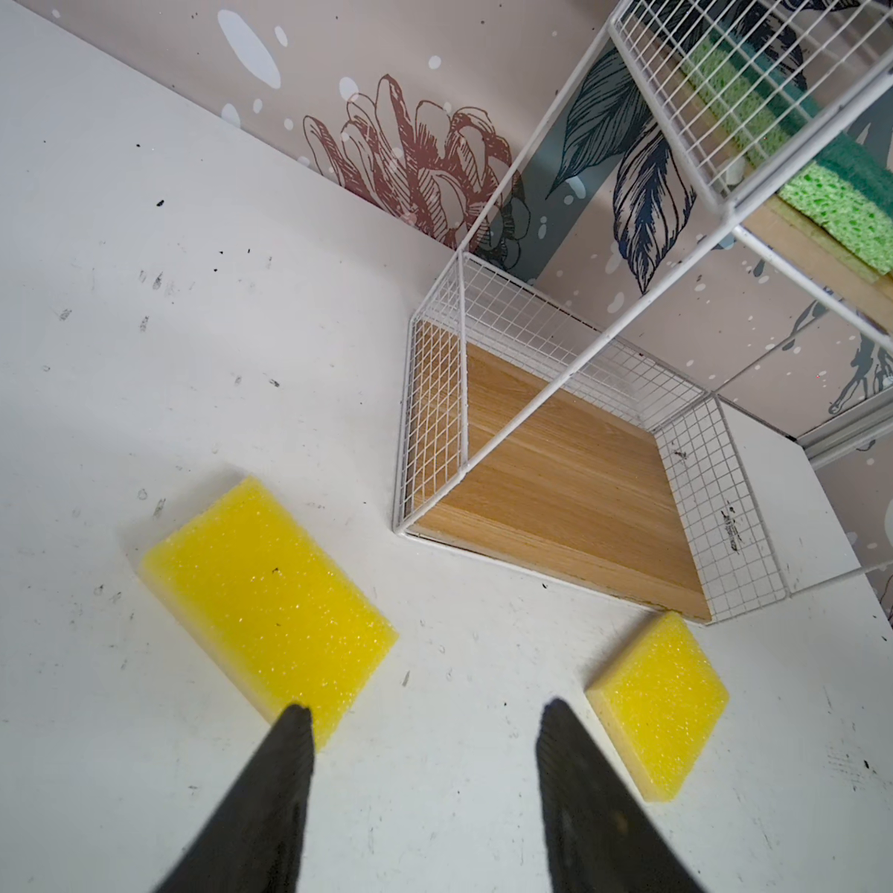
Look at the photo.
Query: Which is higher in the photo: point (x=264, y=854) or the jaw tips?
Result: the jaw tips
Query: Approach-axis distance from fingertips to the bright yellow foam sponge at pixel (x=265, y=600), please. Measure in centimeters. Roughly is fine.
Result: 12
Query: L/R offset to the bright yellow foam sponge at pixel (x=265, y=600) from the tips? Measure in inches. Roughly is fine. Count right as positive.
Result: -3
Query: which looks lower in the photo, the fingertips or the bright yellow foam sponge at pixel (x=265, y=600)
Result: the fingertips
